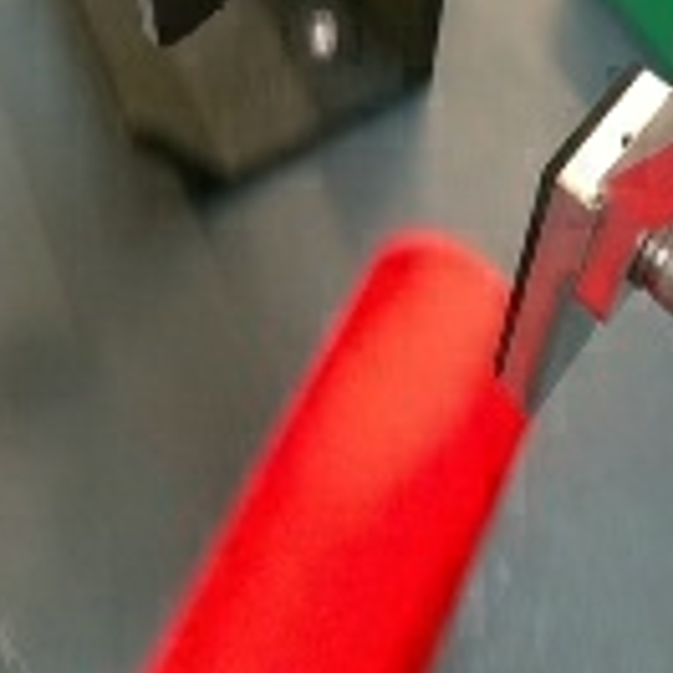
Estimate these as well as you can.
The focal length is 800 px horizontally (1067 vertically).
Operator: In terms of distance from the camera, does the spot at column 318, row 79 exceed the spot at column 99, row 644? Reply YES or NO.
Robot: YES
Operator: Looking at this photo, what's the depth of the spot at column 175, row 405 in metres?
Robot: 0.223
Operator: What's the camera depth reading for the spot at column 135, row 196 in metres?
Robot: 0.251
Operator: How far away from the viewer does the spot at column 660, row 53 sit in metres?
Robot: 0.280
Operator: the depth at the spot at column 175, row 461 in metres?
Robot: 0.217
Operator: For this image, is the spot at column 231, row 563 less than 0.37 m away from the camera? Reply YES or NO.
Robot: YES
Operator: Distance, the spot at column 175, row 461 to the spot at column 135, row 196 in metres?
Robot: 0.071
